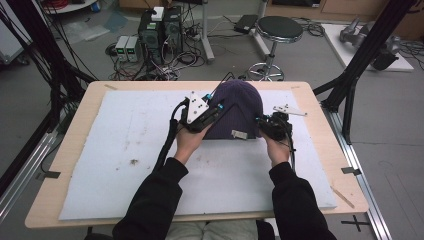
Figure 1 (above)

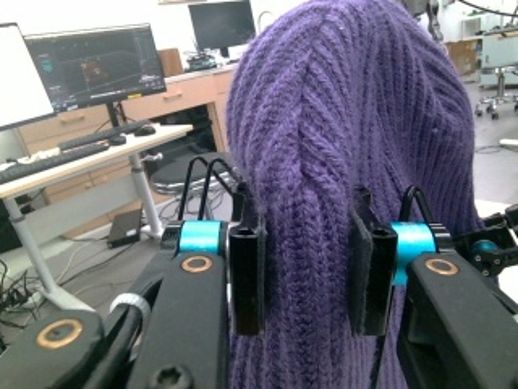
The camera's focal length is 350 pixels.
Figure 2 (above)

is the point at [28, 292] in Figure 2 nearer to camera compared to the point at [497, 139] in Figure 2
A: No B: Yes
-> B: Yes
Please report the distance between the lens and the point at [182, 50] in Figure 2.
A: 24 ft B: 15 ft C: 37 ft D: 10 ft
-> D: 10 ft
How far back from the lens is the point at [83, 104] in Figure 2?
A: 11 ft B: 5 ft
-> B: 5 ft
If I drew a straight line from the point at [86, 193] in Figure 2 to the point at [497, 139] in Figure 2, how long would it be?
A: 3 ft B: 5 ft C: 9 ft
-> C: 9 ft
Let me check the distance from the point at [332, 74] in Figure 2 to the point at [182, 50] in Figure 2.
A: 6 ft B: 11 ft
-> B: 11 ft
